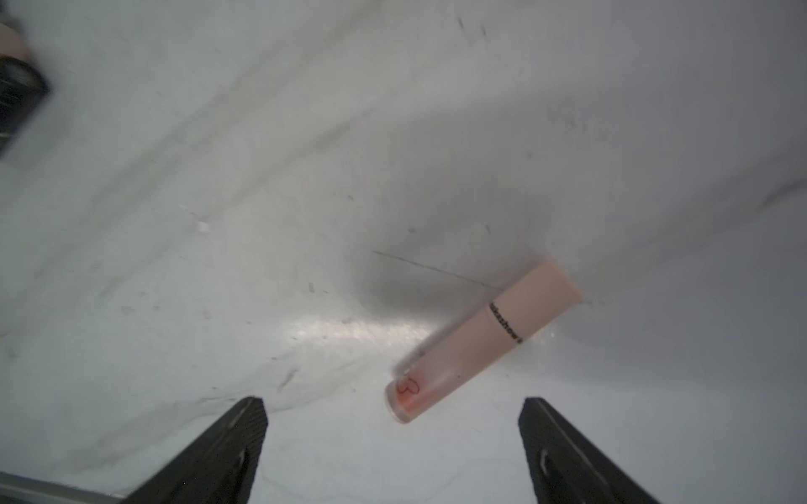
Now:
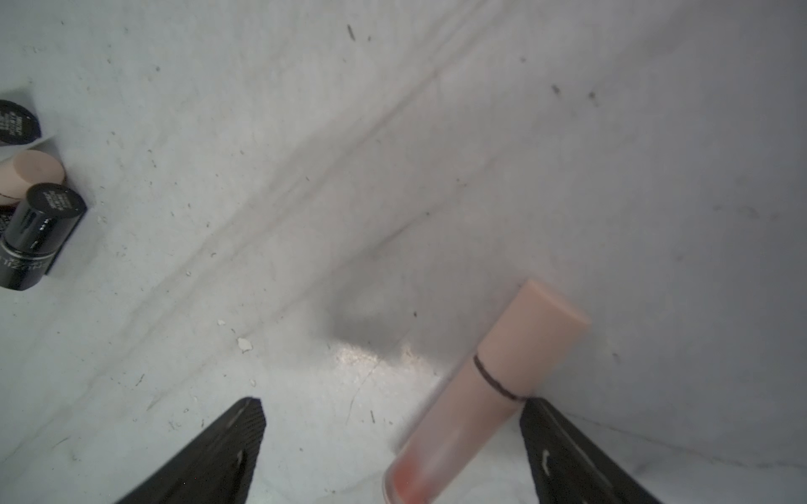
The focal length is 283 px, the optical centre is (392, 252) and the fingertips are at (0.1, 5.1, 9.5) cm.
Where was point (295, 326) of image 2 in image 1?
[252, 210]
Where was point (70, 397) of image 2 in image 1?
[16, 287]
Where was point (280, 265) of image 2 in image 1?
[242, 154]
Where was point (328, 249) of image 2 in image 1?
[285, 141]
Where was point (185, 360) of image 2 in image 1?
[144, 244]
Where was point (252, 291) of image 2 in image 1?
[214, 177]
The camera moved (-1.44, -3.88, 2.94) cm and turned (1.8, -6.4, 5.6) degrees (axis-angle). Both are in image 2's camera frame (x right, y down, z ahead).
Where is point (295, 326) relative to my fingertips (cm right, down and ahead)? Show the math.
Same point in image 1: (252, 210)
Lens distortion: small, but non-square pixels can throw off triangulation
Depth by eye ≈ 12.1 cm
Right of the camera ≈ -4.1 cm
Down from the camera ≈ 3.0 cm
From the fingertips = (right, down, depth) - fingertips = (-4.1, 3.0, 12.1) - (0.1, 5.1, 9.5) = (-4.2, -2.1, 2.6) cm
If I closed now, would that point be between the fingertips? no
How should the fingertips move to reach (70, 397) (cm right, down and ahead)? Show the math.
Same point in image 1: (16, 287)
Lens distortion: small, but non-square pixels can throw off triangulation
Depth by eye ≈ 19.6 cm
Right of the camera ≈ -22.4 cm
Down from the camera ≈ 9.5 cm
From the fingertips = (right, down, depth) - fingertips = (-22.4, 9.5, 19.6) - (0.1, 5.1, 9.5) = (-22.5, 4.4, 10.1) cm
If I closed now, would that point be between the fingertips? no
